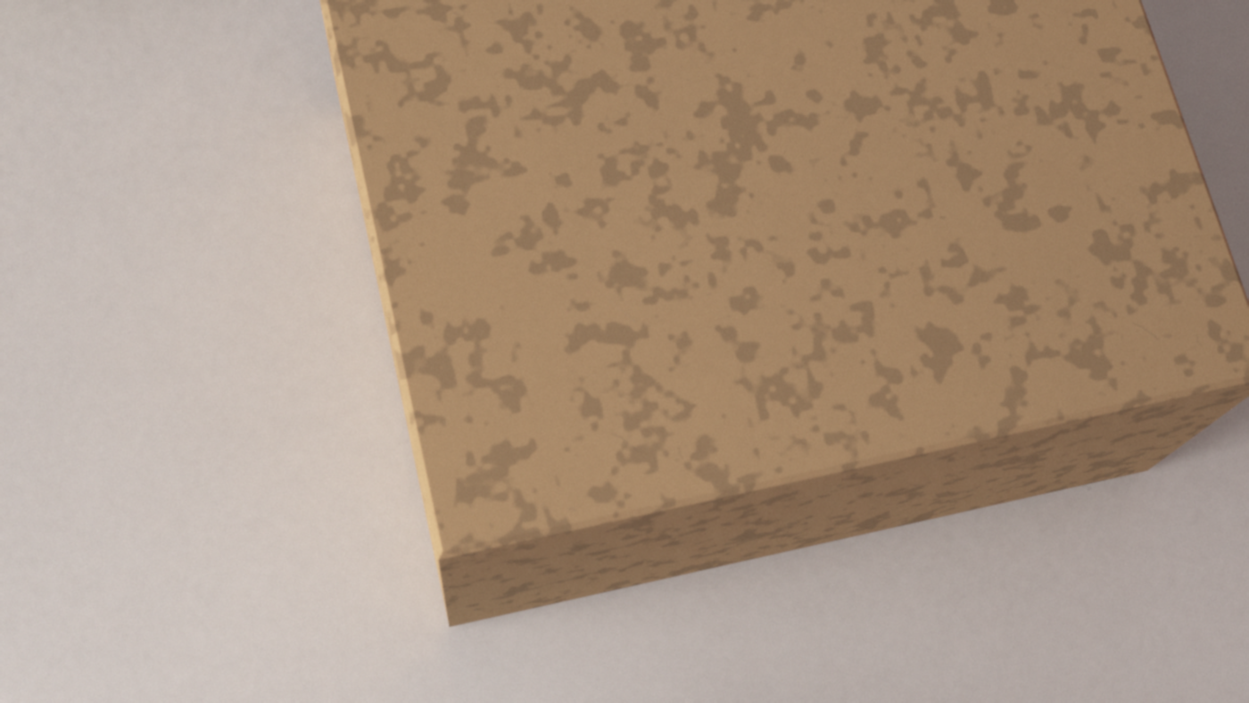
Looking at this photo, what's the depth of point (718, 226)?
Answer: About 25.0 cm
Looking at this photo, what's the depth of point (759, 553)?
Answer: About 28.6 cm
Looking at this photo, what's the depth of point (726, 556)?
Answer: About 28.2 cm
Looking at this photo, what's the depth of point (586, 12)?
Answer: About 25.9 cm
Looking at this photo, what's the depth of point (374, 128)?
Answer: About 25.1 cm
